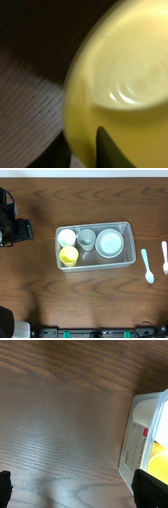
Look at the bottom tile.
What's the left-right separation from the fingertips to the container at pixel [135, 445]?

right: 4.3 inches

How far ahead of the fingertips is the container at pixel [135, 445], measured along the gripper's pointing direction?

5.4 inches

